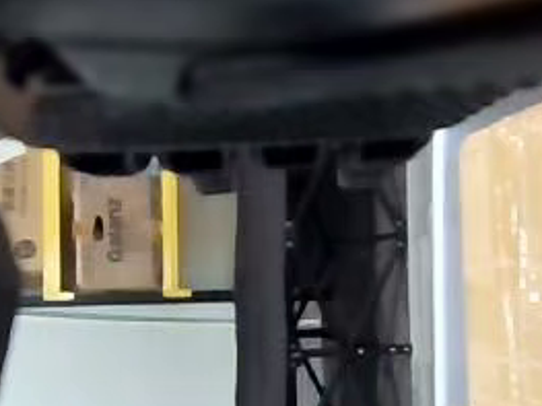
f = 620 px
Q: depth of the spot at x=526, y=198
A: 15.6 inches.
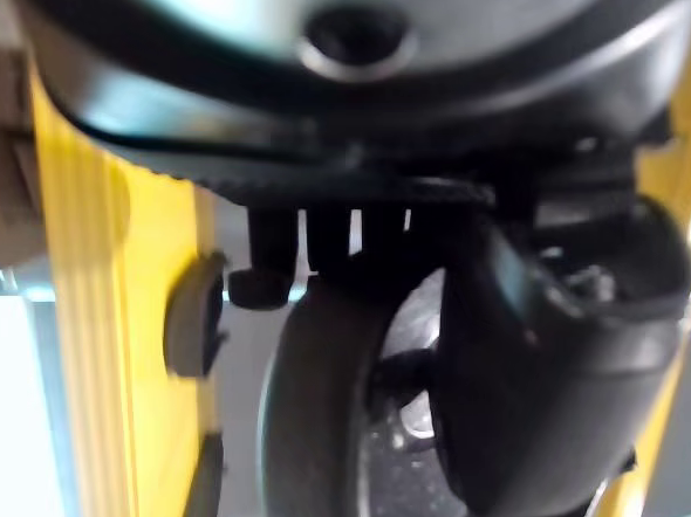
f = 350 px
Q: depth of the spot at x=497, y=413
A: 2.4 inches.
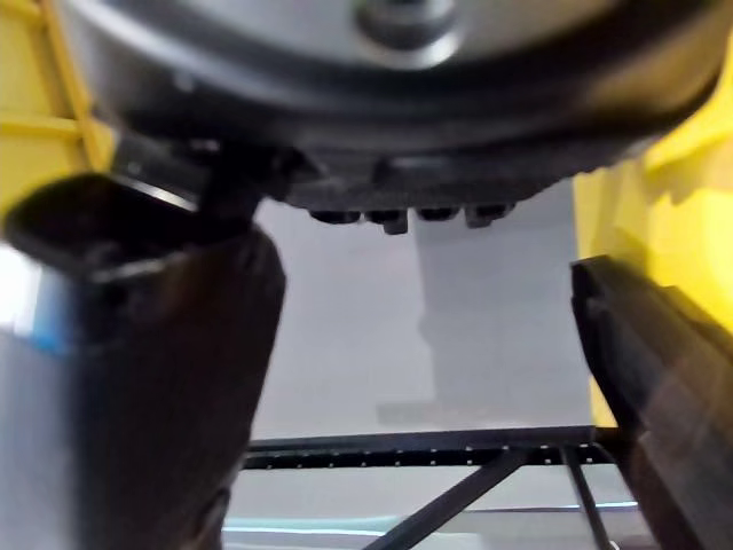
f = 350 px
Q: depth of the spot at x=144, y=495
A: 1.9 inches.
